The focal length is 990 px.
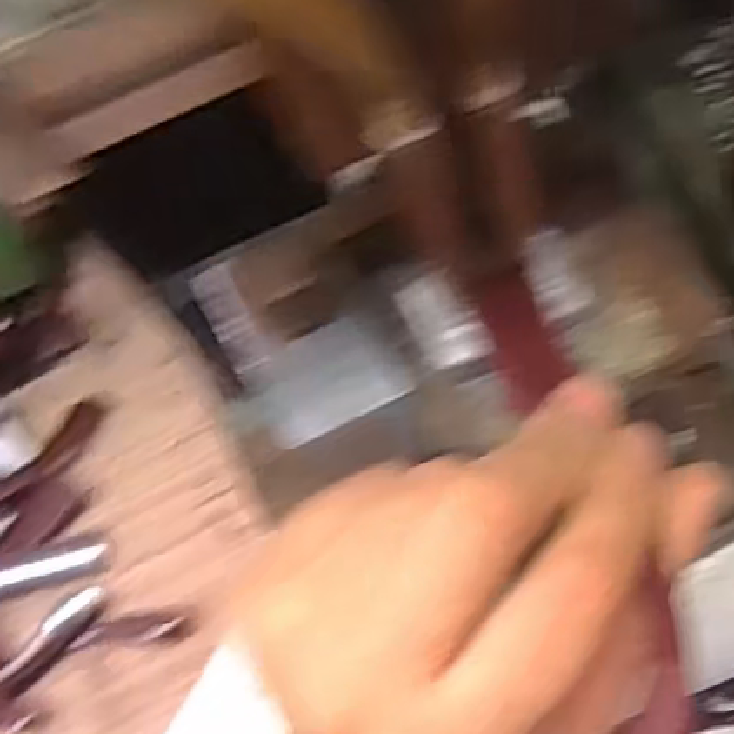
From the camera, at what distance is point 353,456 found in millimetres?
242

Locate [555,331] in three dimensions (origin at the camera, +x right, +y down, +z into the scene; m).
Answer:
(0.046, -0.008, 0.237)

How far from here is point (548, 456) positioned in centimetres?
18.8

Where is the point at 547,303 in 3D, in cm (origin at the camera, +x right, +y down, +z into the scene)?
(4.4, -1.5, 24.0)

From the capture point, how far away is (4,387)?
0.49m

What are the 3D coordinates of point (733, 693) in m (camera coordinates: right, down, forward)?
(0.177, 0.158, 0.443)

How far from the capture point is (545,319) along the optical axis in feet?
0.78

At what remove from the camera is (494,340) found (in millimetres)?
238

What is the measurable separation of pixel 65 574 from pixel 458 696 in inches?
12.25

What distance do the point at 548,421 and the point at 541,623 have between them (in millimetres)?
46

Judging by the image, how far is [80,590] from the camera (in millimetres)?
449

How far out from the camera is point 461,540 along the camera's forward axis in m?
0.18

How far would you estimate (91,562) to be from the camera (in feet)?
1.48

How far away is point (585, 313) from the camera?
0.24 metres
